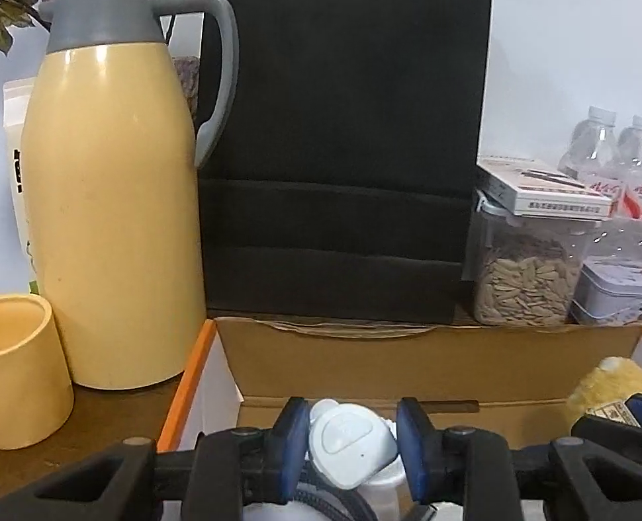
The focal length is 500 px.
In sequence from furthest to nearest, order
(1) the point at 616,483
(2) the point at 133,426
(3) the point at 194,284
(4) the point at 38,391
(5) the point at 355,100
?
(5) the point at 355,100, (3) the point at 194,284, (2) the point at 133,426, (4) the point at 38,391, (1) the point at 616,483

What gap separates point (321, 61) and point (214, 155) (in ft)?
0.411

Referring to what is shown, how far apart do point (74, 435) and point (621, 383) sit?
341 millimetres

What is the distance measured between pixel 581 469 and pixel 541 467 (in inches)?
0.45

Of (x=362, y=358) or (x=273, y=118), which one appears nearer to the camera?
(x=362, y=358)

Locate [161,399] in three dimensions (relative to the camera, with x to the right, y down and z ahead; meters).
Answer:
(-0.117, 0.099, 0.338)

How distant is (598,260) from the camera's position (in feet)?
1.546

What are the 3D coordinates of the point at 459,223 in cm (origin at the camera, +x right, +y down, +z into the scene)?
(12.2, -3.4, 42.5)

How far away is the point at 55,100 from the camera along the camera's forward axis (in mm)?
278

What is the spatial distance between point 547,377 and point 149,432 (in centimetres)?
28.4

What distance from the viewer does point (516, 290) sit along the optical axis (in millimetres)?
434

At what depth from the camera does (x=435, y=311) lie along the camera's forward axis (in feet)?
1.494

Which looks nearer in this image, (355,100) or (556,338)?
(556,338)

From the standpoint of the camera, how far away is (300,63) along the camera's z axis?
40.0cm

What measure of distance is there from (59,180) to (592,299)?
1.552 feet

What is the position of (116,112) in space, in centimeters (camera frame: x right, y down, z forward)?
(-13.1, -9.5, 28.7)

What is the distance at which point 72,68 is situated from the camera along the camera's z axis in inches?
10.88

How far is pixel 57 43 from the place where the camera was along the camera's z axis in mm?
277

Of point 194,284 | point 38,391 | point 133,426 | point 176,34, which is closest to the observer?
point 38,391

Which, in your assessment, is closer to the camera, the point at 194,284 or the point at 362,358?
the point at 362,358

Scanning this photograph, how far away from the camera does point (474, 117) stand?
0.389 meters

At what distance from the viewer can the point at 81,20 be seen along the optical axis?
0.891 ft

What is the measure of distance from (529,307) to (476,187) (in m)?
0.125
